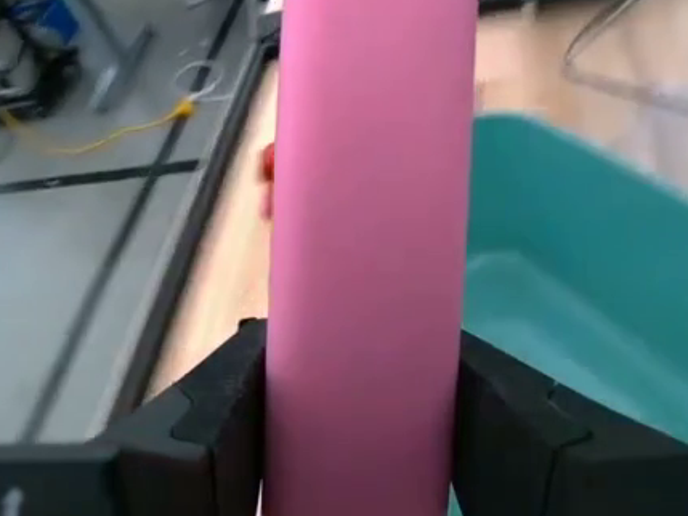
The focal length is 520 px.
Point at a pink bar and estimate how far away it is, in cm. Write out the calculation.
Position in the image: (376, 92)
Endpoints: (273, 246), (463, 255)
Size in the image = √((463 - 273)² + (255 - 246)²) = 190 px
Physical size ≈ 2.8 cm
Depth = focal length · physical size / size in the image = 520 · 2.8 / 190 = 7.7 cm
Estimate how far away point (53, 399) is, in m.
1.584
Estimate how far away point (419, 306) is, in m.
0.076
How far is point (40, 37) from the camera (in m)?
2.846
